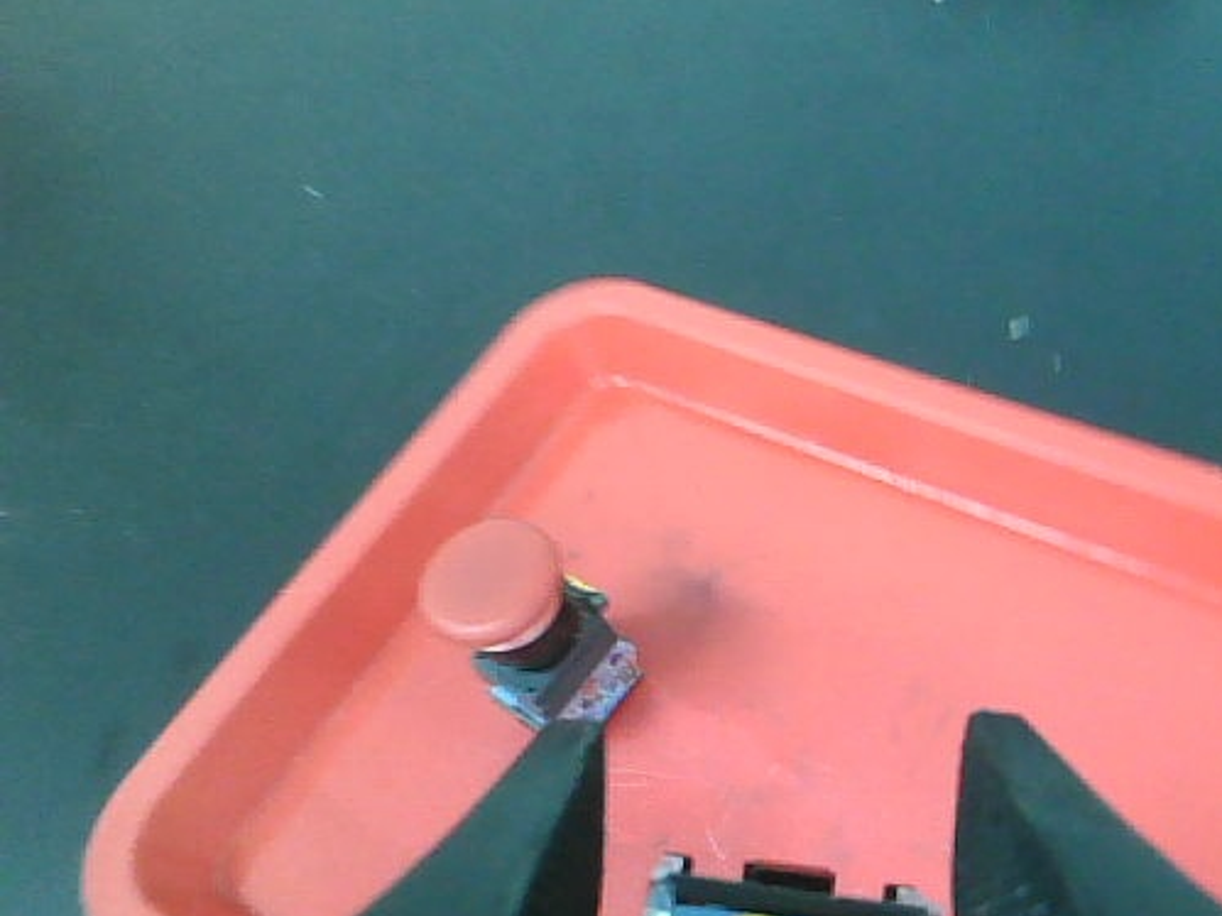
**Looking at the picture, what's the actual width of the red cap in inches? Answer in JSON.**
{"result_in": 1.5}

